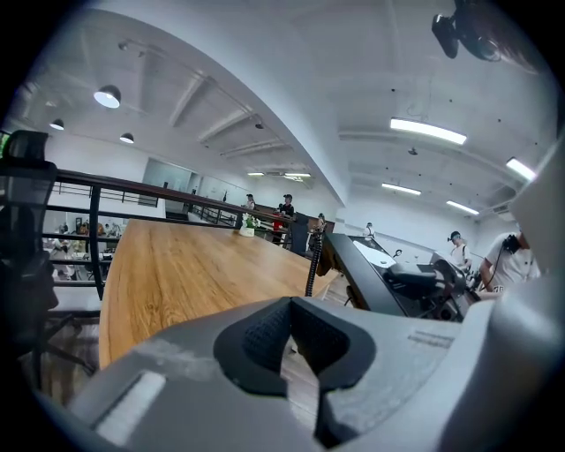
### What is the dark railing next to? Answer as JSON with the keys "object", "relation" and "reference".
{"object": "dark railing", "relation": "next to", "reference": "wooden table"}

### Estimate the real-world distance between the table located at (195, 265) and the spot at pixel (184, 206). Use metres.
Approx. 6.19 m

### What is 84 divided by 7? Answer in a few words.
It is twelve

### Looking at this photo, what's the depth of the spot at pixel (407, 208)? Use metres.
Approx. 3.96 m

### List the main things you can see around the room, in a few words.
Wooden table, black railing, dark chair, people, ceiling lights, gripper

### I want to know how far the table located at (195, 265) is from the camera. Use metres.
Approx. 0.42 m

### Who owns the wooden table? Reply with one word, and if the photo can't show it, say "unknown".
Unknown

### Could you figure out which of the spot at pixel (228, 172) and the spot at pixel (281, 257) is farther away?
The spot at pixel (228, 172)

